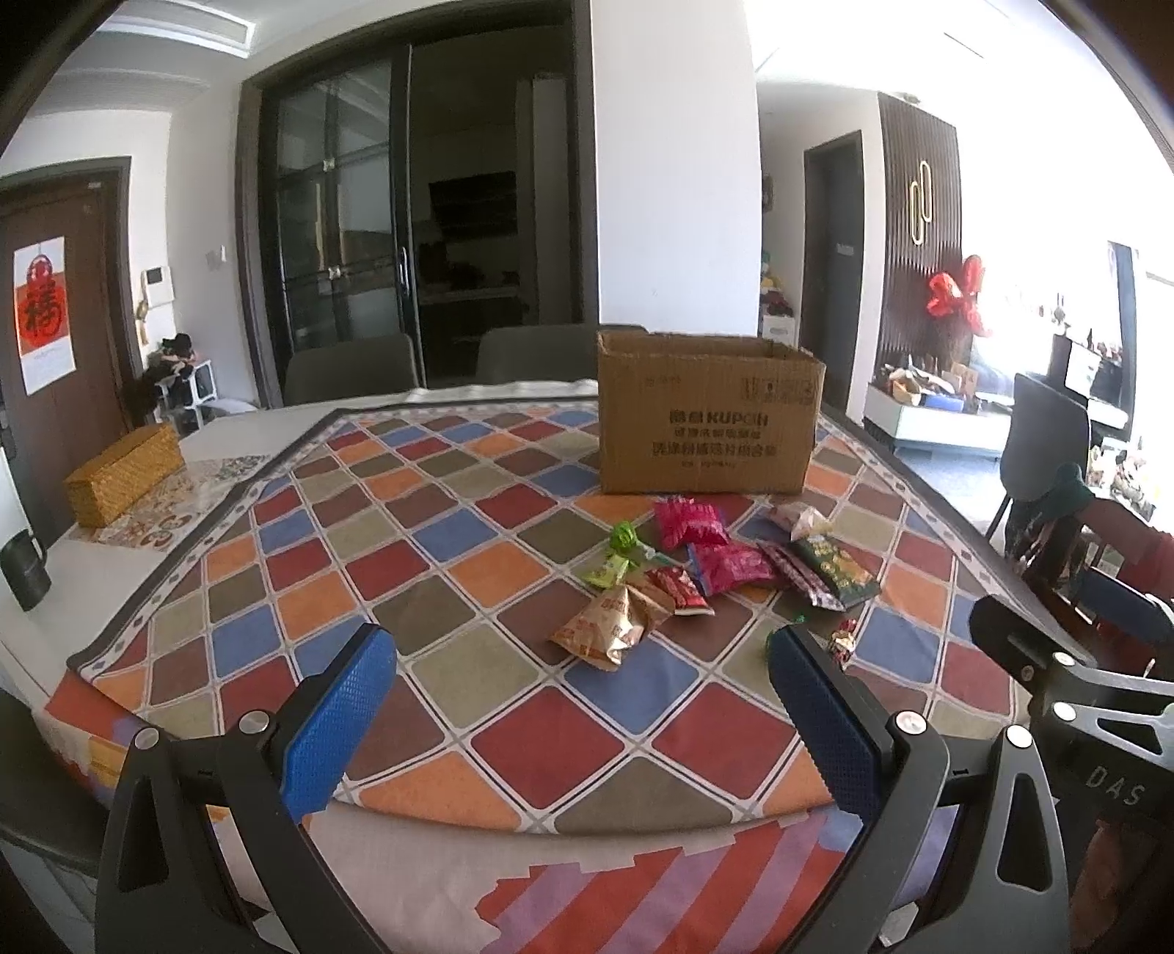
Question: Suppose a gap were cut just big enough for the beige biscuit packet at pixel (621, 614) to drop through. Could the cardboard box at pixel (695, 412) be dropped through it?
Answer: no

Question: Would the cardboard box at pixel (695, 412) fit inside a box that only just holds the beige biscuit packet at pixel (621, 614)?
Answer: no

